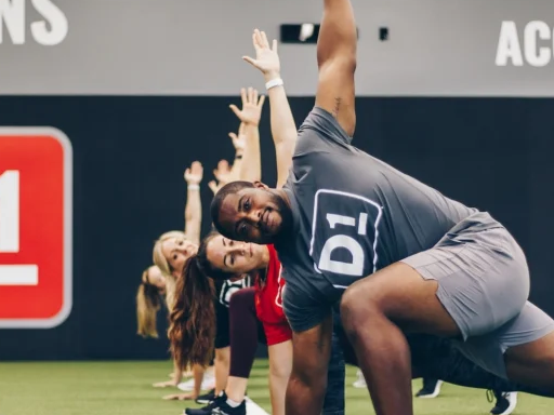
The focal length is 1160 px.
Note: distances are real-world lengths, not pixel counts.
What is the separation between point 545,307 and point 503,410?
5825 mm

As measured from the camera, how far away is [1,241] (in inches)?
461

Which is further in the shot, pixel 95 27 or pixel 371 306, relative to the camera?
pixel 95 27

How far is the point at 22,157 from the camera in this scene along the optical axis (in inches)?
463

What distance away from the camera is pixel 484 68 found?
1216 centimetres

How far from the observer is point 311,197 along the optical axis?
357 cm

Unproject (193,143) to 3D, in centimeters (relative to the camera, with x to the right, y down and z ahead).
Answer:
(-86, -66, 1196)

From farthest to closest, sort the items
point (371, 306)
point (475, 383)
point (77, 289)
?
point (77, 289), point (475, 383), point (371, 306)

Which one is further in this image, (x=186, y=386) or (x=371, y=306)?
(x=186, y=386)

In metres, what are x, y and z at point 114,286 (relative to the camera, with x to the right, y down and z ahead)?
(-1.66, 0.81, 11.83)

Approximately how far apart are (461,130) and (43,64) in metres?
4.38

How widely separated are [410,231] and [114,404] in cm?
402

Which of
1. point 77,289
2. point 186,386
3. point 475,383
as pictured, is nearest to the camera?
point 475,383

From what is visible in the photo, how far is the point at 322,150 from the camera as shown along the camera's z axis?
3.59 metres

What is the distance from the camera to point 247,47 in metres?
12.0

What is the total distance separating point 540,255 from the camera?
39.9ft

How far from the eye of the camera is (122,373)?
1011cm

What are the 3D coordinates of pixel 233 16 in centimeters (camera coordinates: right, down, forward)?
(-46, -199, 1207)

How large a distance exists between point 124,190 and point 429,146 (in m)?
3.19

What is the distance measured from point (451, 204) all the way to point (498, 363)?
1.75 feet

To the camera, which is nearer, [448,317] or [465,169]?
[448,317]

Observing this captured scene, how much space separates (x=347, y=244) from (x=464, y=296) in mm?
393

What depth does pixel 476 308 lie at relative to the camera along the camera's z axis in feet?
11.2
